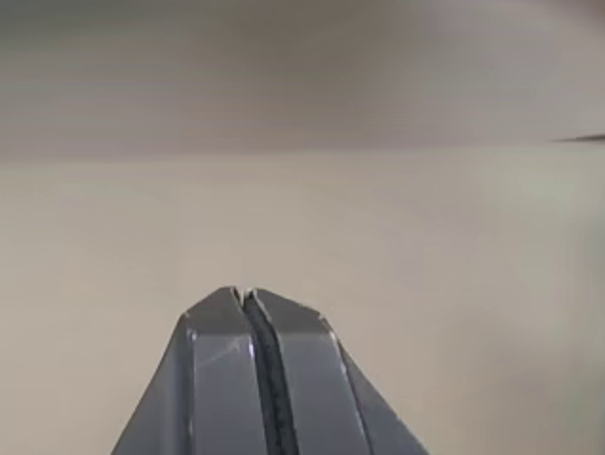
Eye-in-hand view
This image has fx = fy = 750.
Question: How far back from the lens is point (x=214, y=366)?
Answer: 7.1 centimetres

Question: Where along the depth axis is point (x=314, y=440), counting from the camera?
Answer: 6.6 centimetres

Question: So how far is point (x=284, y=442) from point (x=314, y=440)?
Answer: 0.3 centimetres

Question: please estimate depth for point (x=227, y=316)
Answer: 8.3 centimetres

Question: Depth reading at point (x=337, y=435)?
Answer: 6.8 centimetres

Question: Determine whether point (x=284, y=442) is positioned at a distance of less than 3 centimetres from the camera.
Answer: no

